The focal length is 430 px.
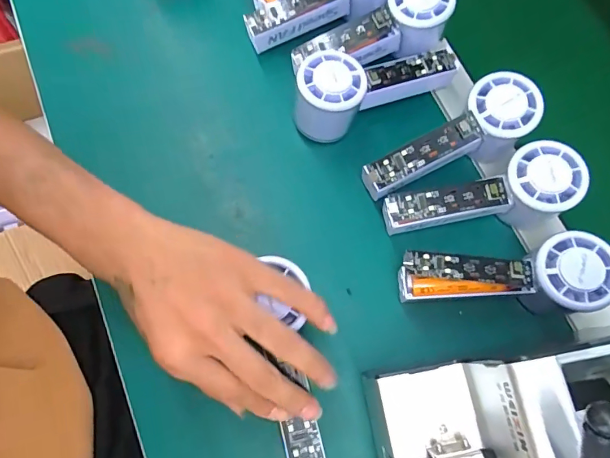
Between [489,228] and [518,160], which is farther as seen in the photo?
[489,228]

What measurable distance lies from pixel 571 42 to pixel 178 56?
3.190 feet

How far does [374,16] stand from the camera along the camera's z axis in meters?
0.37

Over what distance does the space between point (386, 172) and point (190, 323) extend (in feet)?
0.64

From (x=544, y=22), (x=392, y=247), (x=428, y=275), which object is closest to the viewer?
(x=428, y=275)

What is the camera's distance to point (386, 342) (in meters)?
0.34

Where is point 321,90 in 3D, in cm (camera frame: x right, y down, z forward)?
(1.3, -11.2, 34.4)

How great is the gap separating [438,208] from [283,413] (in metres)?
0.19

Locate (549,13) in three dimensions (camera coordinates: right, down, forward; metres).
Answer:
(0.610, -0.538, 1.066)

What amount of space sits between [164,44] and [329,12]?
37.0 centimetres

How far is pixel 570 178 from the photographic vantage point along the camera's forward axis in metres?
0.32

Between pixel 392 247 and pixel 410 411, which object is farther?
pixel 392 247

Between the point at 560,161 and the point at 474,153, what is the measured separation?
0.238 feet

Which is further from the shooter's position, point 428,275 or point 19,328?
point 19,328

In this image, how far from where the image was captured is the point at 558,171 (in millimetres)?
323

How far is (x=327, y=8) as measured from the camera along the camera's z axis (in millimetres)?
402

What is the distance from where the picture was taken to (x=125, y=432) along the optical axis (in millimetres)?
412

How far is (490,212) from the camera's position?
13.97 inches

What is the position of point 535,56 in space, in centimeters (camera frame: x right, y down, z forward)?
(60.9, -45.5, 112.7)

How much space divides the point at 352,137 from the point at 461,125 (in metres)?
0.10

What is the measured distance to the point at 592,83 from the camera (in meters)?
1.10

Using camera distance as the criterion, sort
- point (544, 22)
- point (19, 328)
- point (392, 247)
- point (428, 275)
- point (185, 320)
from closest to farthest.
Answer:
point (185, 320) < point (428, 275) < point (392, 247) < point (19, 328) < point (544, 22)

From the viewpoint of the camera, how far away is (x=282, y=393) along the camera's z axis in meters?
0.27
